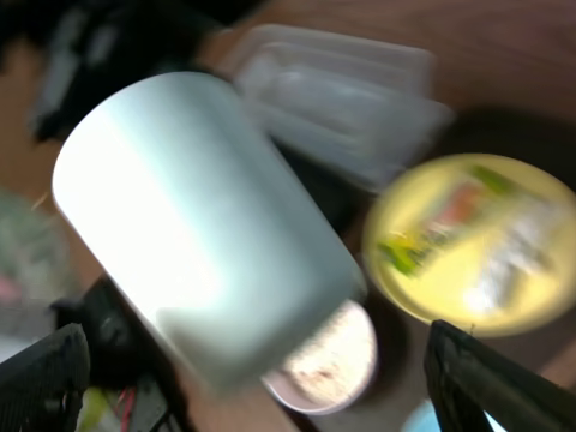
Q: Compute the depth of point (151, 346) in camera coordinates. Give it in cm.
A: 52.7cm
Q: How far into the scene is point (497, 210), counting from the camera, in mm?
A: 407mm
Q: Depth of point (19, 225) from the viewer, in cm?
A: 93.8cm
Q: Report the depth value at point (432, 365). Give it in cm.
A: 9.6cm
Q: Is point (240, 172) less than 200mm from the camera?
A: Yes
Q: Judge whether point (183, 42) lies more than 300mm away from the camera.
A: No
